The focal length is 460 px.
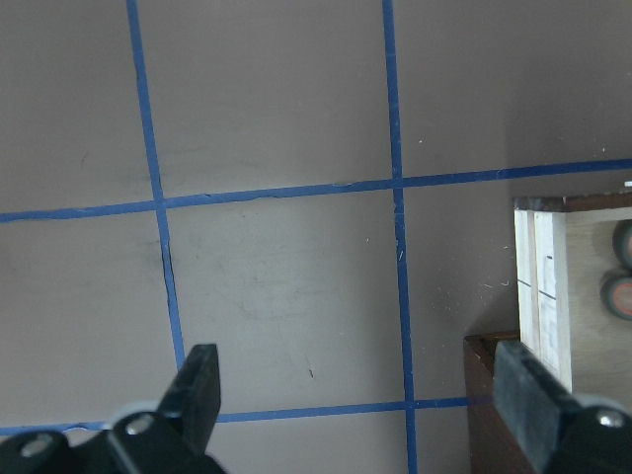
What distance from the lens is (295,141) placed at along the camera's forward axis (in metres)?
0.45

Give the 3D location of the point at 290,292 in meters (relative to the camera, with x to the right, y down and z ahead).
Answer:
(-0.034, 0.059, 0.476)

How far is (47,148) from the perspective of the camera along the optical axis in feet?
1.50

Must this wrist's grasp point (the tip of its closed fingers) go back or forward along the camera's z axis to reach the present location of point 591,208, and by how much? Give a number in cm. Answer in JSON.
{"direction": "forward", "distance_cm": 10.9}

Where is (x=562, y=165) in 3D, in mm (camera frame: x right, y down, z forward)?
(233, -69, 451)

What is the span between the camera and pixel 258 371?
49.0 cm

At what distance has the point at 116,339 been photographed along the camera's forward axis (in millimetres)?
487

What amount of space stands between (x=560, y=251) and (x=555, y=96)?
221 millimetres

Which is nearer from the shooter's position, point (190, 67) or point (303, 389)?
point (190, 67)

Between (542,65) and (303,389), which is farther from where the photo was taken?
(303,389)

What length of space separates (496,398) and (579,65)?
0.41m

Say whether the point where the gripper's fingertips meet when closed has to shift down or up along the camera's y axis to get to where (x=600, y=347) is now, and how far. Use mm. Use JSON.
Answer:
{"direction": "down", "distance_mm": 45}

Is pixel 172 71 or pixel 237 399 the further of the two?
pixel 237 399

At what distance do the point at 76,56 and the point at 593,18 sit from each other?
49.2cm

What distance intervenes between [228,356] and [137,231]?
0.16 meters

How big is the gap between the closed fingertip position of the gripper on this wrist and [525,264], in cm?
22.1

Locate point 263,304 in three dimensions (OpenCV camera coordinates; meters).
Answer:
(-0.063, 0.071, 0.478)

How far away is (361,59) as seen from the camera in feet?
1.44

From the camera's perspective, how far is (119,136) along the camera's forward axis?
45.4 cm

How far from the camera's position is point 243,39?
43.7 centimetres

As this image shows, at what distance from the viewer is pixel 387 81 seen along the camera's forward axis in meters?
0.44

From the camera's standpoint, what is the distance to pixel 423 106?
1.459 ft

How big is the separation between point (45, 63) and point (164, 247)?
0.21 metres

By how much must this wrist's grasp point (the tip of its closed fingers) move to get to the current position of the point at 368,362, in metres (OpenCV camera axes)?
(0.036, 0.095, 0.327)

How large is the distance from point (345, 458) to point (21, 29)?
545 mm
